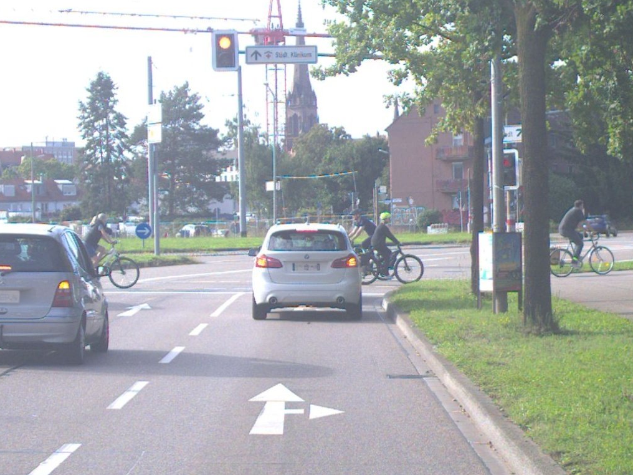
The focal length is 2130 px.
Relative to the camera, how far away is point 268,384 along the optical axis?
2129cm

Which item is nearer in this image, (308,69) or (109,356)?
(109,356)

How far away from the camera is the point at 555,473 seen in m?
12.5

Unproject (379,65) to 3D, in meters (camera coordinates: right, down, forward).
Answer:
(1.13, -3.06, 38.34)

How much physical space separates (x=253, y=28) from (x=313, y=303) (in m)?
18.4

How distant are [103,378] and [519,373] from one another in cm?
453

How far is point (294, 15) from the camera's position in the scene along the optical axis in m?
51.7

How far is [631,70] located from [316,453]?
49.3 feet

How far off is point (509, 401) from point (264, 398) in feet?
9.94

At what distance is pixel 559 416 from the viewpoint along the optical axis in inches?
604

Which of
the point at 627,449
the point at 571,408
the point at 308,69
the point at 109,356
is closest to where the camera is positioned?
the point at 627,449

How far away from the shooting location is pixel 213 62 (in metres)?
51.6

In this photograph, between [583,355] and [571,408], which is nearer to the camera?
[571,408]

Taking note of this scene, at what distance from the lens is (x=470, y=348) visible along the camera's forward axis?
24395 mm

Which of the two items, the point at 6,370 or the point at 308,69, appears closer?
the point at 6,370

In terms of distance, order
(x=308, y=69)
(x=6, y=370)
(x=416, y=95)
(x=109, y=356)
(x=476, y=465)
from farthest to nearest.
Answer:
(x=308, y=69)
(x=416, y=95)
(x=109, y=356)
(x=6, y=370)
(x=476, y=465)

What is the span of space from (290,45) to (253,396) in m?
32.7

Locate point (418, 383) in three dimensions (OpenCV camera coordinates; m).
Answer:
(1.04, 1.48, 21.75)

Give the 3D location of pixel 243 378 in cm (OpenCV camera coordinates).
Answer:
(-75, 145, 2208)

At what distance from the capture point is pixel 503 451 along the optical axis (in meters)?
15.1

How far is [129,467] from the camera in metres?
13.9

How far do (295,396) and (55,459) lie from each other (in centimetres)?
573

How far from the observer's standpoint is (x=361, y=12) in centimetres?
3518
